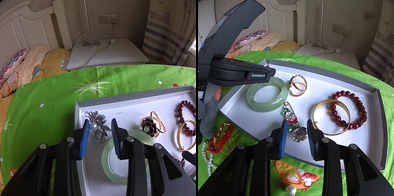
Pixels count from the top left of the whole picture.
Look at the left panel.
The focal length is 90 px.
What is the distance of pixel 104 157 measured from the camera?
0.311ft

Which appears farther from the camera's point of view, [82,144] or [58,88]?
[58,88]

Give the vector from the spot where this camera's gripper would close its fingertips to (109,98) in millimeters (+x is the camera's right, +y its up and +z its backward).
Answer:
(14, 36, -8)

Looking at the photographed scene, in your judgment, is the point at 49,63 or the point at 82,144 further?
the point at 49,63

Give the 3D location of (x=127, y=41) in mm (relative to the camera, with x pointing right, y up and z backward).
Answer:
(255, 510, -685)

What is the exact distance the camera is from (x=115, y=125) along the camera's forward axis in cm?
10.5

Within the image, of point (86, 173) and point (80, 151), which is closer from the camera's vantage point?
point (80, 151)

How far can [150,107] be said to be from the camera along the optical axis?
0.15 m

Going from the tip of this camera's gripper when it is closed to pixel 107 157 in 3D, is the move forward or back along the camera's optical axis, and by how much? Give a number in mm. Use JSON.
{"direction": "back", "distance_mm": 36}

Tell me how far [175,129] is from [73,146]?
0.542ft

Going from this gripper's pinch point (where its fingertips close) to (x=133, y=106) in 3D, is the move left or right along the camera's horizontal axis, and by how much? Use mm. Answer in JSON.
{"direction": "right", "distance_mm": 58}

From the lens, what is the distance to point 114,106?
0.15 meters

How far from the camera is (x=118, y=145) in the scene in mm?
74

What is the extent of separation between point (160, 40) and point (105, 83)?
587 mm

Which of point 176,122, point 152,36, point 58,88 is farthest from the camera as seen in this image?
point 152,36

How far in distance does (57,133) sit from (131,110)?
129 mm

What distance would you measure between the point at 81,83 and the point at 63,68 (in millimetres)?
410

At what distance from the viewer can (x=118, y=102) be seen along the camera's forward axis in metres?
0.14

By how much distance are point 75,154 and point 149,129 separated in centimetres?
9.9

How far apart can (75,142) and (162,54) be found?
71.9 cm

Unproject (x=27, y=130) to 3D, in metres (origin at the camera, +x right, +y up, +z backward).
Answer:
(-0.145, -0.065, -0.140)

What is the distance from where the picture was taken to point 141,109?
5.76 inches

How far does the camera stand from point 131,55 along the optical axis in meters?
0.52

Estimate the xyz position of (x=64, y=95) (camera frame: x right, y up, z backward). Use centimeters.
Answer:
(-6.9, 0.5, -18.1)

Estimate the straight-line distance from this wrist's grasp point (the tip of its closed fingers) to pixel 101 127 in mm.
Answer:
8

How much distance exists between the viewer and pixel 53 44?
0.67 m

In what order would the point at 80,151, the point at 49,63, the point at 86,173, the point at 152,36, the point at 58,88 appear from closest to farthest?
the point at 80,151 → the point at 86,173 → the point at 58,88 → the point at 152,36 → the point at 49,63
